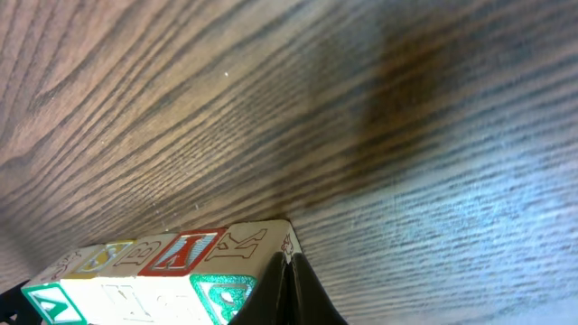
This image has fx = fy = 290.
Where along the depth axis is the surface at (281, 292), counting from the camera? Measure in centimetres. about 7.1 centimetres
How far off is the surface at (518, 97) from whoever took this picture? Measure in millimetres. about 74 millimetres
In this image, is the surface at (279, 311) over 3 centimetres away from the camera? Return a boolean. true
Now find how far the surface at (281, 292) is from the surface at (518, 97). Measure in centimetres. about 7.7 centimetres
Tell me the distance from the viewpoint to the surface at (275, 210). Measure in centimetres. about 11.7 centimetres
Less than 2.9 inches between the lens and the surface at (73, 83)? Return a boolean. false
